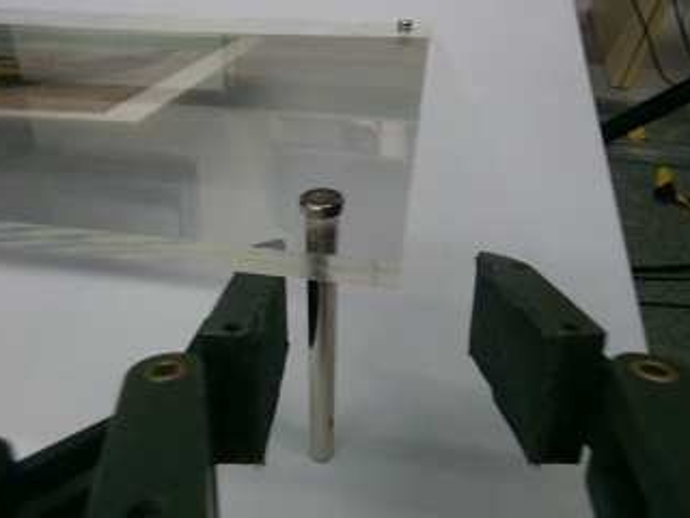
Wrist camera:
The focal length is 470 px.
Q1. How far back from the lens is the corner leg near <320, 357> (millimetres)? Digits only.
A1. 85

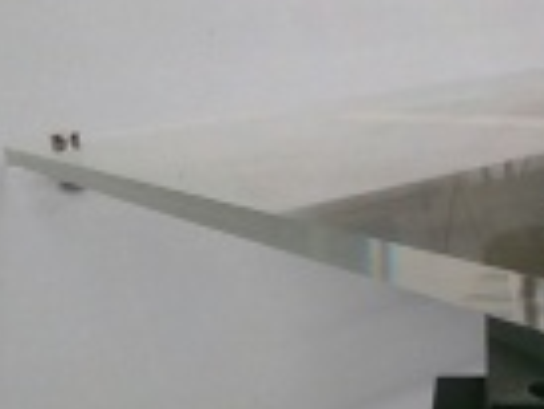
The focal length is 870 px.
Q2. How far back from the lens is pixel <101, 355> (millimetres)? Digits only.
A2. 225

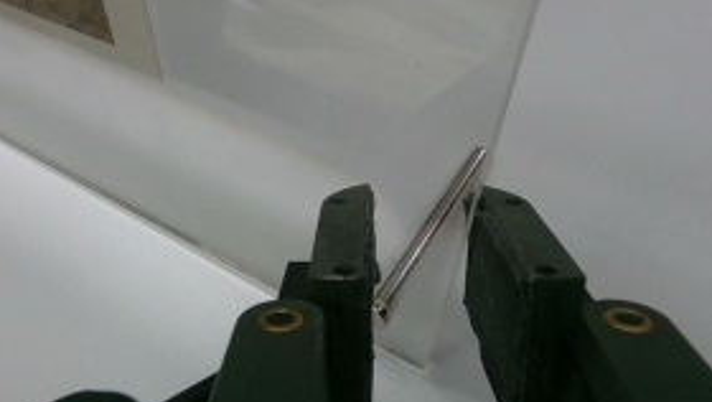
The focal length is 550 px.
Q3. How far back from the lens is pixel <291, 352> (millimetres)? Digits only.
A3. 65

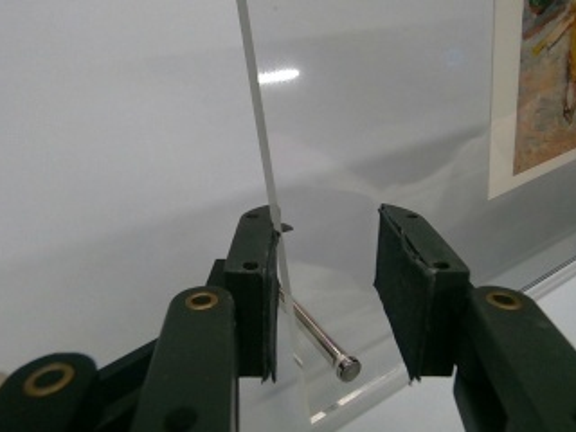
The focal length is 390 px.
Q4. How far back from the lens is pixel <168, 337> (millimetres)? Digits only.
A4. 62

